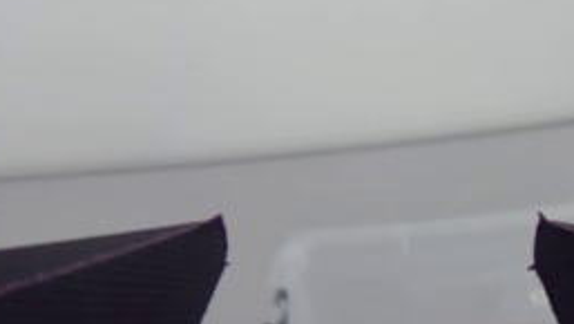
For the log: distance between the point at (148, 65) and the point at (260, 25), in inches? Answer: Around 5.4 inches, point to point.
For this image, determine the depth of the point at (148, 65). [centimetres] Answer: 55.4 centimetres or so.
